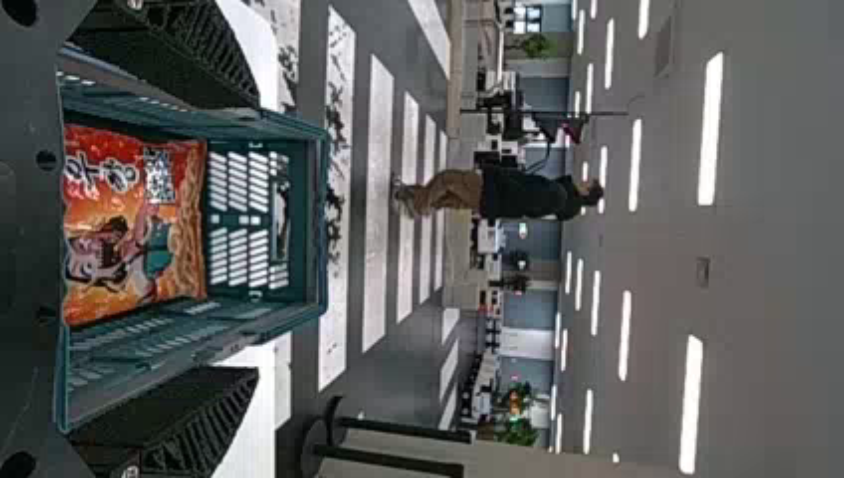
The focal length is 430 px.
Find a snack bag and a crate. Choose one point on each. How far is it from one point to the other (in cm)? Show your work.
Snack bag: pixel (132, 180), depth ≈ 36.3 cm
Crate: pixel (124, 353), depth ≈ 30.8 cm
Offset across the image ≈ 13.6 cm
Depth offset = 36.3 - 30.8 = 5.5 cm
Total distance = √(offset across the image² + depth offset²) = √(13.6² + 5.5²) = 14.7 cm
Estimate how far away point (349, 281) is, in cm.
294.8
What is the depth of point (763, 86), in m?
2.930
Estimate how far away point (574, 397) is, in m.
9.970
